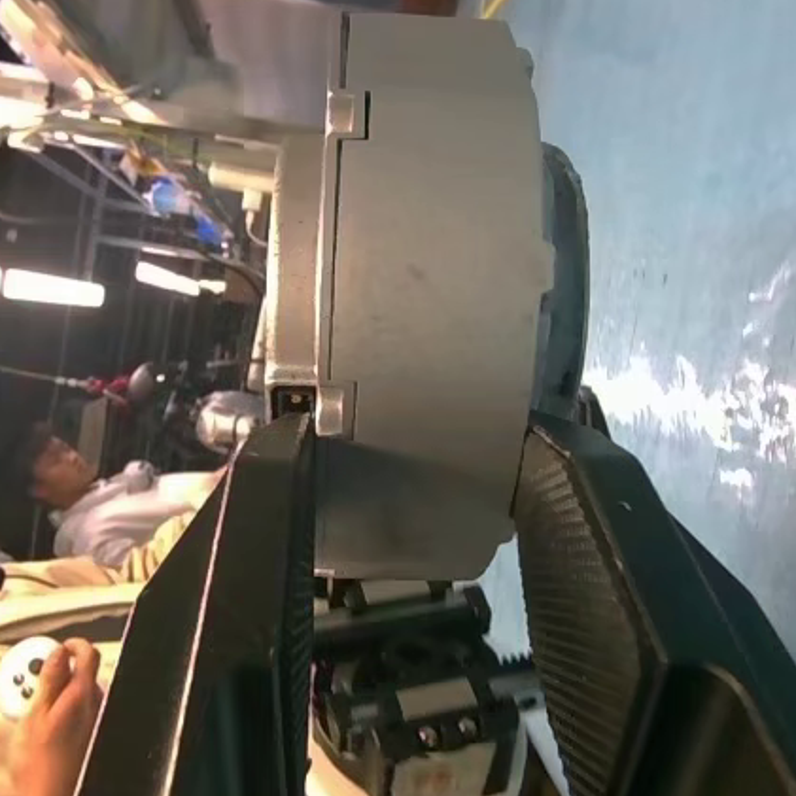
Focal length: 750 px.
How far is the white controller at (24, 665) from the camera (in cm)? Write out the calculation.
Actual span ≈ 7.2 cm
Endpoints: (2, 712), (38, 637)
Span in the image = √((38 - 2)² + (712 - 637)²) = 83 px
Distance from the camera = focal length · actual span / span in the image = 750 · 7.2 / 83 = 65.1 cm
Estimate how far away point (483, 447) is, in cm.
9.2
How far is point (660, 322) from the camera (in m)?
0.259
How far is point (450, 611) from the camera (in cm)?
18.5
